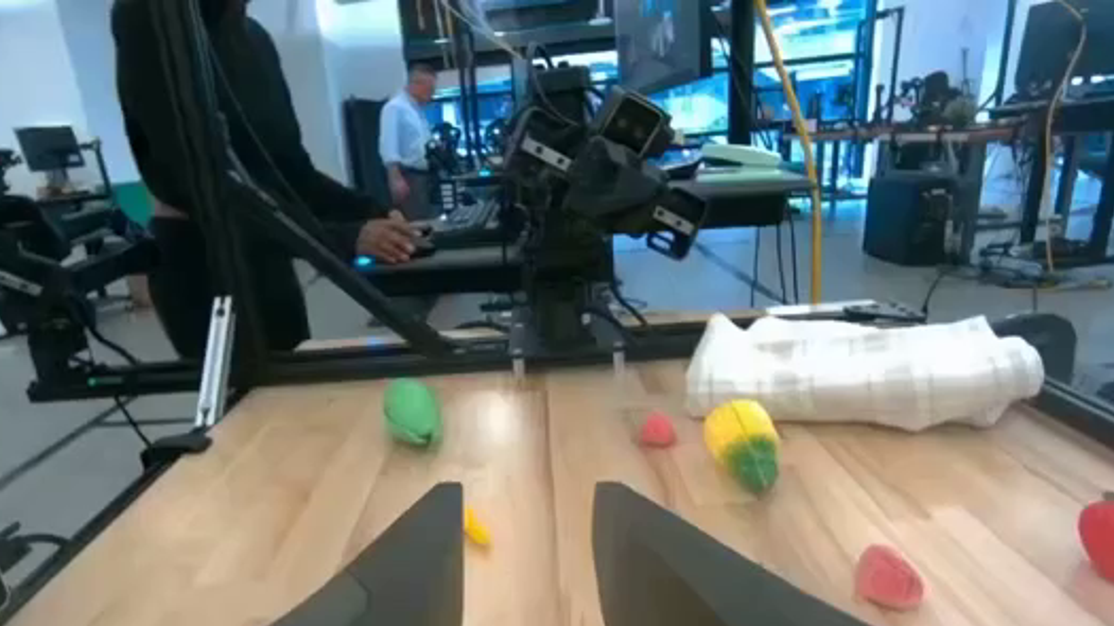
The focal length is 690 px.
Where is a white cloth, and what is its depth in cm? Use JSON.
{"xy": [913, 378], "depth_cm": 50.3}
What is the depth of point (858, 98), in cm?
473.3
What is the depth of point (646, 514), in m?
0.091
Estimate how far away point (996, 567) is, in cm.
37.0
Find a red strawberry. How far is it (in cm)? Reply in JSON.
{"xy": [890, 584], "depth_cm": 34.7}
